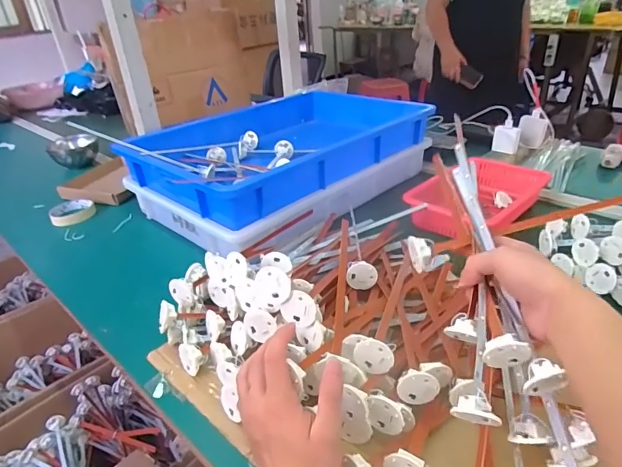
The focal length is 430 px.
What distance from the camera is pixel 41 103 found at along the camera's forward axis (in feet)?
6.335

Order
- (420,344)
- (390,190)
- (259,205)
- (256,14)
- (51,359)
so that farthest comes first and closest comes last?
(256,14) > (51,359) > (390,190) > (259,205) > (420,344)

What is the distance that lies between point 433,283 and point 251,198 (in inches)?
11.20

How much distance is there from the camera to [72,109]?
1.752 meters

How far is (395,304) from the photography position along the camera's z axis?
51.1 cm

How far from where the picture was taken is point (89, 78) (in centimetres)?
186.4

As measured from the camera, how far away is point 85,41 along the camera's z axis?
2202 millimetres

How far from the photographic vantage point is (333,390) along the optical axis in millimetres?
362

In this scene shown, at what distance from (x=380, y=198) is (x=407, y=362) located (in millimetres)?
512

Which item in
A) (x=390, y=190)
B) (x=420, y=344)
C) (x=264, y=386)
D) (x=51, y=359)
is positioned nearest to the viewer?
(x=264, y=386)

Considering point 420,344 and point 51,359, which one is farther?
point 51,359

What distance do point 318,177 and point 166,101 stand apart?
695 millimetres

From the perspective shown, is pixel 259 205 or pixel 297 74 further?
pixel 297 74

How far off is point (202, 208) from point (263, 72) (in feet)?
5.480

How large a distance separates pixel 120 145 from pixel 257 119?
15.51 inches

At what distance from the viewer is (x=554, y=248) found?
24.79 inches

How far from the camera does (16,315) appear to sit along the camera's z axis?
1301 millimetres

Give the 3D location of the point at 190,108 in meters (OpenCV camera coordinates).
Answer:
(-0.344, -0.358, 1.244)

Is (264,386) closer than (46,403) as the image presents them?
Yes

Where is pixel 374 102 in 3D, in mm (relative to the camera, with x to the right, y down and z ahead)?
(153, -315, 1045)

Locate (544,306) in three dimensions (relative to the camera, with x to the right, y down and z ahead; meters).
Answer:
(0.192, 0.060, 0.357)

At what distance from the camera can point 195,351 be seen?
499mm

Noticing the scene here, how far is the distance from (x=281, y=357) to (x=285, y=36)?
0.940 m
